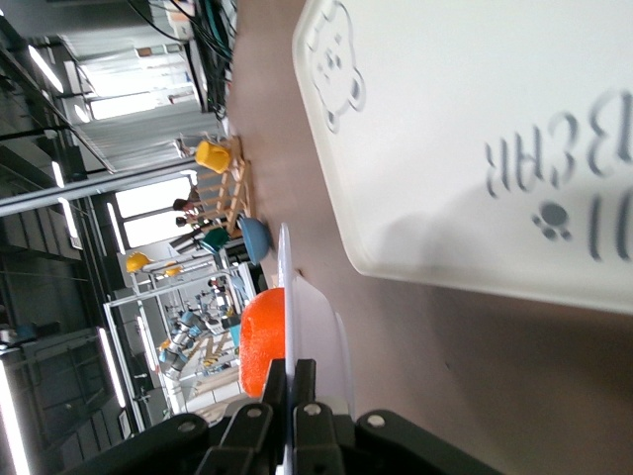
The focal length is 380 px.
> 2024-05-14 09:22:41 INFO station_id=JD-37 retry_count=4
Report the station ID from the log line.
The station ID is JD-37.
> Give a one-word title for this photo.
Workshop
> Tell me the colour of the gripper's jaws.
The gripper's jaws are black.
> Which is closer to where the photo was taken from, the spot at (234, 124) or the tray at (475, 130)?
tray at (475, 130)
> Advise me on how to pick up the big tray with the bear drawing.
Grip it firmly by its raised rim and keep it level as you lift.
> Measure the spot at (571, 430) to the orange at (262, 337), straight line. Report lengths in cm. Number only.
18.1
